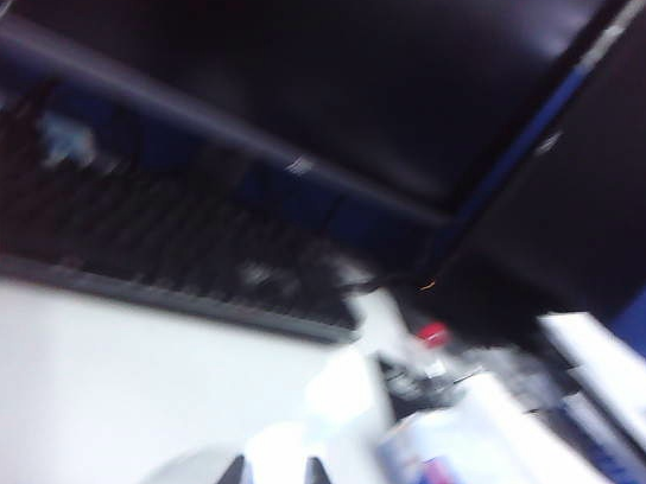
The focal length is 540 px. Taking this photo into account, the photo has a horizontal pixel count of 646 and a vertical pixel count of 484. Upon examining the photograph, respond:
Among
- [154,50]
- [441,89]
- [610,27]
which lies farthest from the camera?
[610,27]

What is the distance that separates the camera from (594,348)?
686mm

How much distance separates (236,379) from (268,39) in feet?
0.911

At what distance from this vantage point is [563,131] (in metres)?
0.654

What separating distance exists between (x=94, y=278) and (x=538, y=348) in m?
0.649

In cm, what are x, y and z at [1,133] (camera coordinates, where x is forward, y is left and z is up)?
(44.0, 25.8, 8.7)

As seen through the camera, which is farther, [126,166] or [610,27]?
[610,27]

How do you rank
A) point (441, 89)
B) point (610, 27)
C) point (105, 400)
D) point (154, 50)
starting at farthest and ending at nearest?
point (610, 27) > point (441, 89) > point (154, 50) > point (105, 400)

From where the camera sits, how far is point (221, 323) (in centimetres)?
48.8

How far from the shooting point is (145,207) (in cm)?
48.2

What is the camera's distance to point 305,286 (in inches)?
21.53

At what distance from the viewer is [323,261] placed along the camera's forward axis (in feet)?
1.992

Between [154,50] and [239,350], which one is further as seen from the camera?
[239,350]

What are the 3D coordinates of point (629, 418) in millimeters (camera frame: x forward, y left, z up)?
(579, -332, -191)

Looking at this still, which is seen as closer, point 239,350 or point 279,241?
point 239,350

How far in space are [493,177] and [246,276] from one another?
0.395m

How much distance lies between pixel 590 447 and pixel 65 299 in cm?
57.6

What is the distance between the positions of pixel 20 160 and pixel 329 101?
0.267 meters

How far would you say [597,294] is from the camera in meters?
0.796

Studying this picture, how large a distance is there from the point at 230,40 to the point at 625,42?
46.0 cm

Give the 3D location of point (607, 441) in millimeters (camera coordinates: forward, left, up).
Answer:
(598, -318, -224)

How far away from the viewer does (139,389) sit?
1.211 feet

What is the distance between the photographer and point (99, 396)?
0.345m
